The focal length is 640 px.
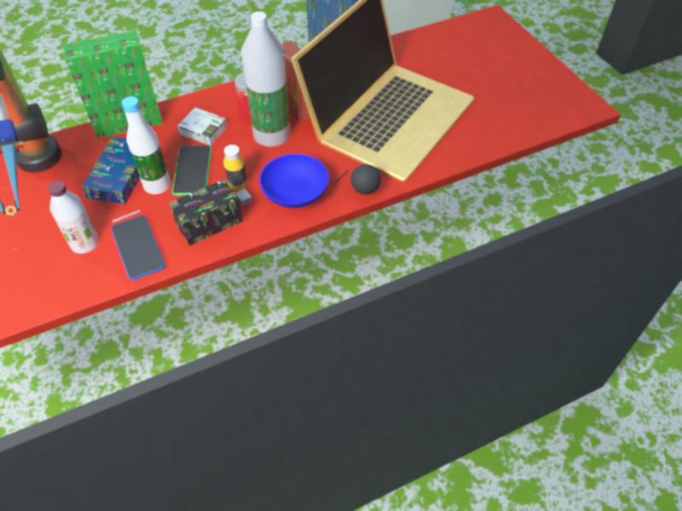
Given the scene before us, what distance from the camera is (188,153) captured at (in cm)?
147.7

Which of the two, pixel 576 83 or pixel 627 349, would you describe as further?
pixel 627 349

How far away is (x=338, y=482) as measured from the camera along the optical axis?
158.0 cm

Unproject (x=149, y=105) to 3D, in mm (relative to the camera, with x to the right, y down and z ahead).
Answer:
(-446, -351, 1497)

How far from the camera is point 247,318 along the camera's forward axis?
2.231 meters

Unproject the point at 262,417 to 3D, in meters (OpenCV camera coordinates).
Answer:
(-0.135, 0.281, 1.112)

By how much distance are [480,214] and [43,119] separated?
164.1 cm

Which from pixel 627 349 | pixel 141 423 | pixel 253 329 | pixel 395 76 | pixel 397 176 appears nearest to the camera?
pixel 141 423

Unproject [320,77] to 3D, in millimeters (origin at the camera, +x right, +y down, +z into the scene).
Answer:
(-45, -402, 1444)

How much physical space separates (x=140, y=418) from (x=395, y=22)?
2.218 metres

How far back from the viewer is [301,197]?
140.1 cm

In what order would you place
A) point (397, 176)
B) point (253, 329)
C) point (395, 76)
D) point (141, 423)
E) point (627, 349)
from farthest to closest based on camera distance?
point (253, 329)
point (627, 349)
point (395, 76)
point (397, 176)
point (141, 423)

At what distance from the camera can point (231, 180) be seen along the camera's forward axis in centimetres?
139.7

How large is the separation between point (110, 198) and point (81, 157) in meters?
0.175

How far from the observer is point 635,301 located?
1556 millimetres

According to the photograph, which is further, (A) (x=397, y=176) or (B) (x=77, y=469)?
(A) (x=397, y=176)

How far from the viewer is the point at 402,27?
9.012 feet

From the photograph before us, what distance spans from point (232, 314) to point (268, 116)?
0.986m

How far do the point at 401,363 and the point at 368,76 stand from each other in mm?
751

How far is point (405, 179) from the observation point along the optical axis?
1.425 m

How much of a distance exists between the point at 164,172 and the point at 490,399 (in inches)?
38.14

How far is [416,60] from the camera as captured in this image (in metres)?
1.702
